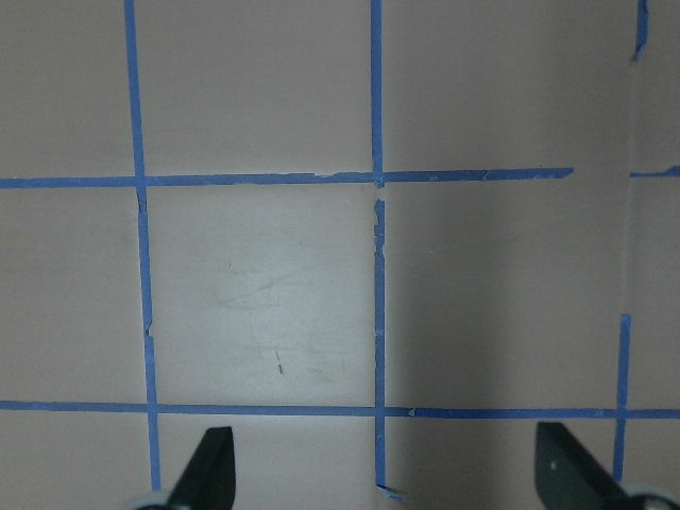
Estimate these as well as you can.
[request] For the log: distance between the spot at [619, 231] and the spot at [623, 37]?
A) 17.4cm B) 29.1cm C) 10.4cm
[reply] A) 17.4cm
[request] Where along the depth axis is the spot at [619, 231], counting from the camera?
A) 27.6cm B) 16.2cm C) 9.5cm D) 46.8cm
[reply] D) 46.8cm
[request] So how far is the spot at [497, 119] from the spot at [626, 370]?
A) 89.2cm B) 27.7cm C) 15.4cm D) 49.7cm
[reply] B) 27.7cm
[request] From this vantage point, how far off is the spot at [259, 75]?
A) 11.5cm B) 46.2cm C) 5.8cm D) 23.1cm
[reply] B) 46.2cm
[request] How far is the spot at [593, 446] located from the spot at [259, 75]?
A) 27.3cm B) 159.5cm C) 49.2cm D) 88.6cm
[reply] C) 49.2cm
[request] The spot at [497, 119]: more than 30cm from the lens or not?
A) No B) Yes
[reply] B) Yes
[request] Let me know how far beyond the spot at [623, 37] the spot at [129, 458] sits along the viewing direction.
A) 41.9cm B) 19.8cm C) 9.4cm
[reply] C) 9.4cm
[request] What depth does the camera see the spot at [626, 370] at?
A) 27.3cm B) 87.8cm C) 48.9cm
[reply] C) 48.9cm
